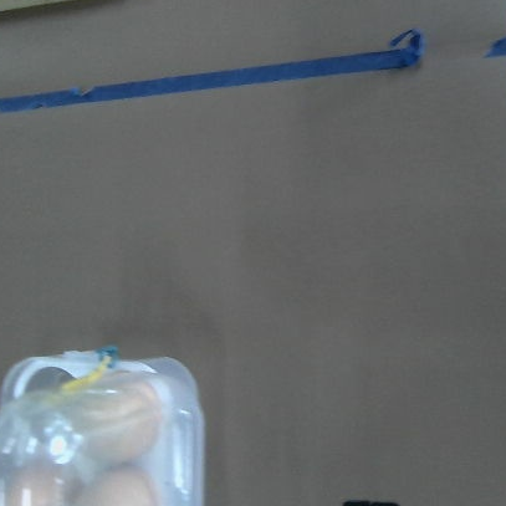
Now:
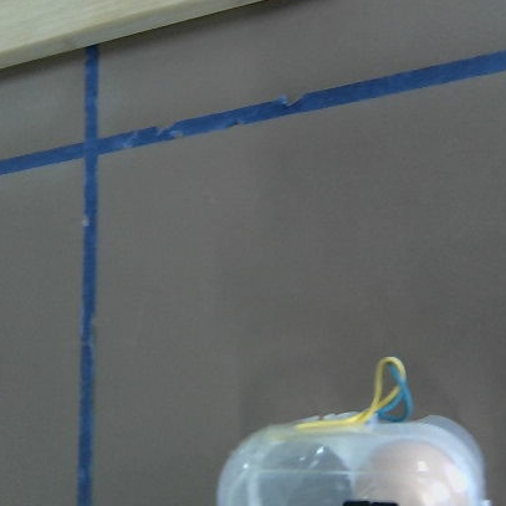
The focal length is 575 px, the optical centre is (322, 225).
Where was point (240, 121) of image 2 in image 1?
[44, 104]
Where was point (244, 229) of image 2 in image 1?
[41, 197]
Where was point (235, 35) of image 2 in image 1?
[45, 28]
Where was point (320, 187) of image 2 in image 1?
[100, 167]
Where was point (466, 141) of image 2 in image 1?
[209, 140]
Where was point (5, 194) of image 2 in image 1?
out of view
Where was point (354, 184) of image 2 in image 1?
[125, 168]
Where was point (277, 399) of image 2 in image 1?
[57, 336]
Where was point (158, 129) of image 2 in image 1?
out of view
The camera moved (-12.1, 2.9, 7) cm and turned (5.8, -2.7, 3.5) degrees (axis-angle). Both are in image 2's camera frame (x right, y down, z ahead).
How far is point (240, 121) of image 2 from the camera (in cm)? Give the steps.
Match in image 1: (44, 104)
Lens distortion: small
Corrected for the turn = (44, 104) rotated by (-5.8, 2.7, -3.5) degrees = (76, 181)
Disparity in x = 76 - 240 = -164 px
Pixels from centre = 76 - 322 = -246 px
Depth = (focal length · move right - pixels from centre · move ahead) / disparity = (575 · (-12.1) - (-246) · 7) / (-164) = (-6957.5 - (-1722)) / (-164) = -5235.5 / (-164) = 31.9 cm
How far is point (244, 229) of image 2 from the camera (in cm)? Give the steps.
Match in image 1: (41, 197)
Lens distortion: small
Corrected for the turn = (41, 197) rotated by (-5.8, 2.7, -3.5) degrees = (74, 271)
Disparity in x = 74 - 244 = -170 px
Pixels from centre = 74 - 322 = -248 px
Depth = (focal length · move right - pixels from centre · move ahead) / disparity = (575 · (-12.1) - (-248) · 7) / (-170) = (-6957.5 - (-1736)) / (-170) = -5221.5 / (-170) = 30.7 cm
